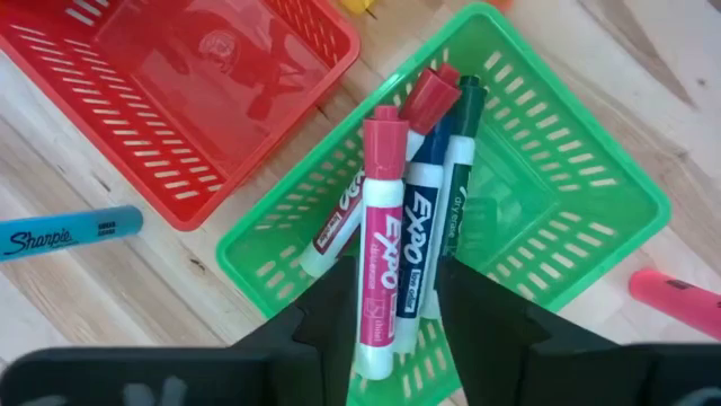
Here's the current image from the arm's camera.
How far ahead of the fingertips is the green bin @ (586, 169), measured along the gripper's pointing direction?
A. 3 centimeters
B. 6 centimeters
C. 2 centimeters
B
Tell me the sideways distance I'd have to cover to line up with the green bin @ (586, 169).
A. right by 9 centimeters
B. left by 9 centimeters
A
